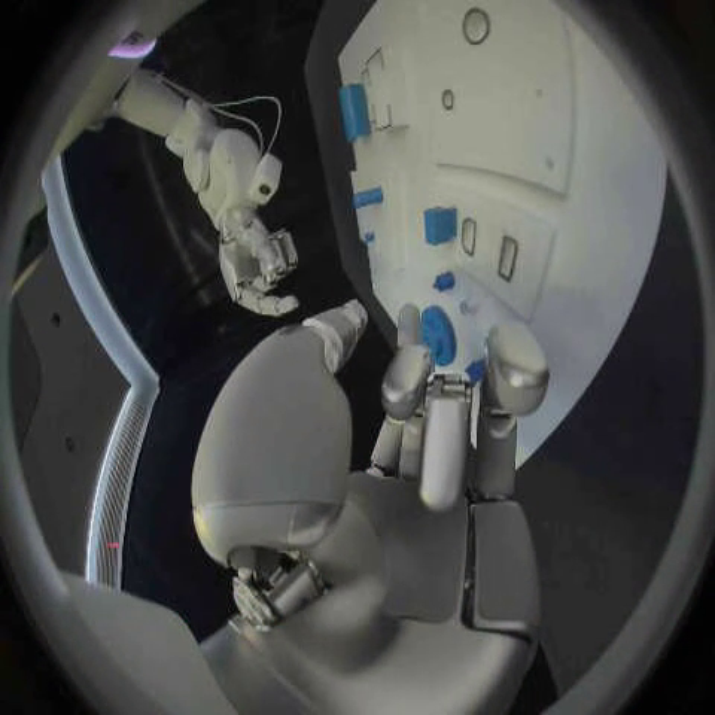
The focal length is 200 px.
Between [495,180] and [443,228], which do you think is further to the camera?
[443,228]

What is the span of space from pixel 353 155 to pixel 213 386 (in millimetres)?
1196

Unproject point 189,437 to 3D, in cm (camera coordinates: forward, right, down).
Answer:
(81.0, -90.0, 34.2)

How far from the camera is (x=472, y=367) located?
166mm

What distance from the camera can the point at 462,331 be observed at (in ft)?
0.615

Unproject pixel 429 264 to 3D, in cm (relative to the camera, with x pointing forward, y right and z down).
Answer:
(20.0, 7.5, -7.9)

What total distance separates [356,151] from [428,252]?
190mm

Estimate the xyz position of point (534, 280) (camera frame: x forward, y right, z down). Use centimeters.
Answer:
(9.2, 10.7, -3.7)

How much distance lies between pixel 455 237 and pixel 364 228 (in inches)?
8.67

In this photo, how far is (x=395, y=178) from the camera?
0.621 feet

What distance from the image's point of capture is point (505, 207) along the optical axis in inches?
3.70

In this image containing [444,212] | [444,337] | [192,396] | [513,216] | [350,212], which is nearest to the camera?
[513,216]

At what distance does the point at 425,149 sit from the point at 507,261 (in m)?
0.104

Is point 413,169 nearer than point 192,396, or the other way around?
point 413,169

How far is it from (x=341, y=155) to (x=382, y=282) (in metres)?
0.222

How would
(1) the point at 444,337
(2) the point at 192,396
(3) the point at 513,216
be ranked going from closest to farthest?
(3) the point at 513,216, (1) the point at 444,337, (2) the point at 192,396

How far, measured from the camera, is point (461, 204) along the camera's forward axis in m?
0.126

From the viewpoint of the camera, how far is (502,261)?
0.109m

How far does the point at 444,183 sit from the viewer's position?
13.2 cm

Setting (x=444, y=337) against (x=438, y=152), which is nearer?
(x=438, y=152)

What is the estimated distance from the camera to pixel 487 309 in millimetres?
144

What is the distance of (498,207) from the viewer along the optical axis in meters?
0.099
